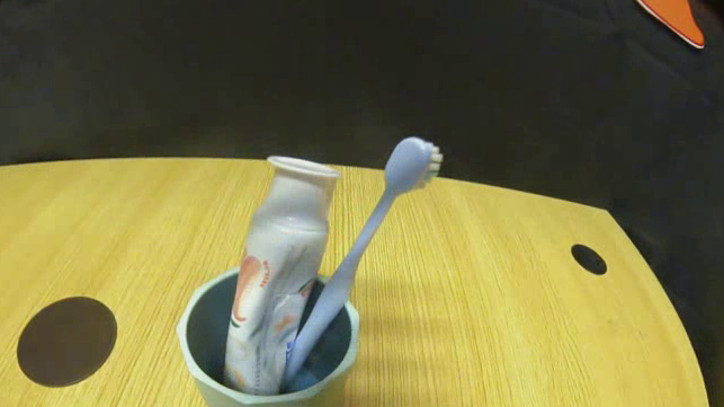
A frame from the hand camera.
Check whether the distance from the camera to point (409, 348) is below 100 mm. No
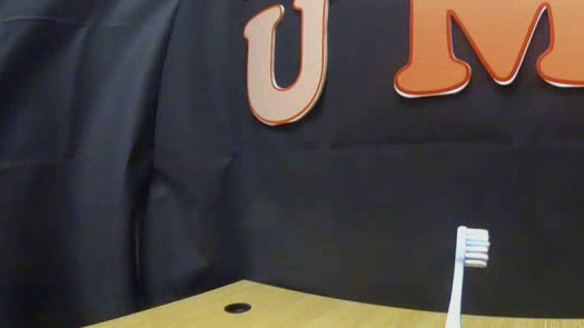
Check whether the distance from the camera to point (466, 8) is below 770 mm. Yes
